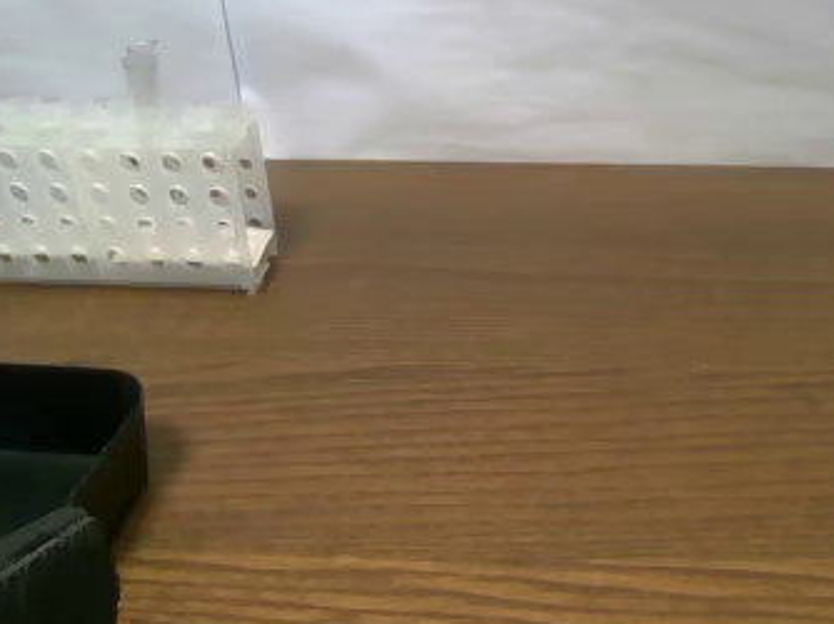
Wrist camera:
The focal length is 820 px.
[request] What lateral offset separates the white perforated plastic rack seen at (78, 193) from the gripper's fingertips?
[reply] That's 0.257 m left.
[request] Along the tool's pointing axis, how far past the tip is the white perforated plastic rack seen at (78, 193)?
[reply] Still 0.323 m.
